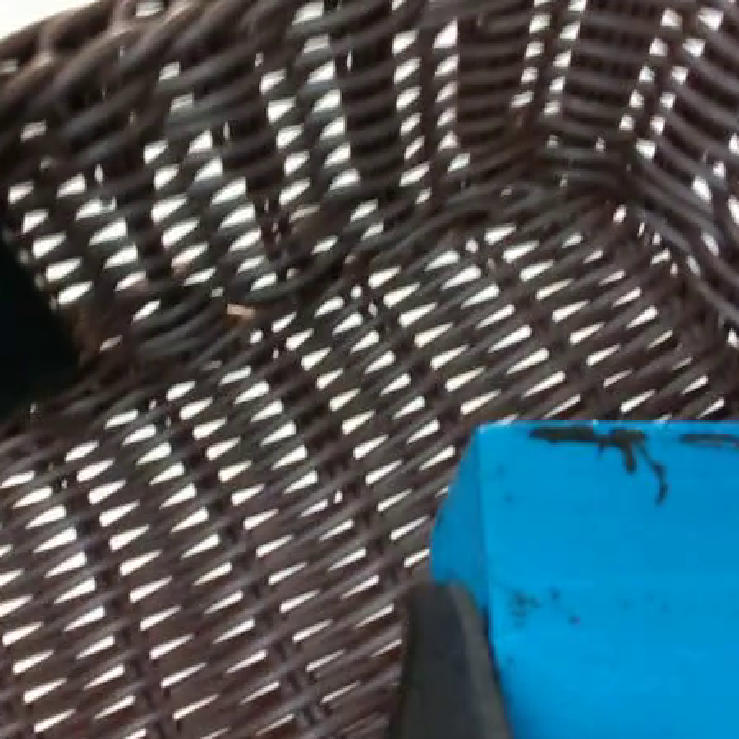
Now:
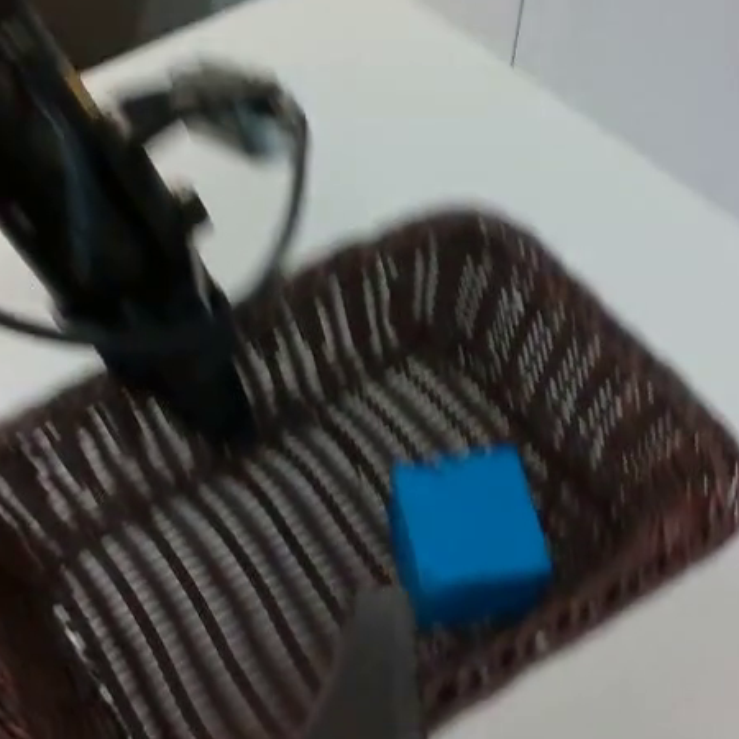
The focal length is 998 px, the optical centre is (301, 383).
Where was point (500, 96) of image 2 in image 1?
out of view
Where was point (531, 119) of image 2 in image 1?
out of view
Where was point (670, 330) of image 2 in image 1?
out of view
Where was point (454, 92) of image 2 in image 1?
out of view
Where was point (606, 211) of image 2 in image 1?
out of view
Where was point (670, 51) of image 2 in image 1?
out of view
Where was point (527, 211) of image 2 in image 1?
out of view
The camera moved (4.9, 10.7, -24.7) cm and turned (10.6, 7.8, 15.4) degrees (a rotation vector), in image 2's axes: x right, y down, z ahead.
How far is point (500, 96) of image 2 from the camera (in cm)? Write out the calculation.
Match in image 1: out of view, so can't triangulate
Estimated depth ≈ 81.7 cm
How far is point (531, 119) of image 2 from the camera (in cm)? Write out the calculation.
Match in image 1: out of view, so can't triangulate
Estimated depth ≈ 79.9 cm
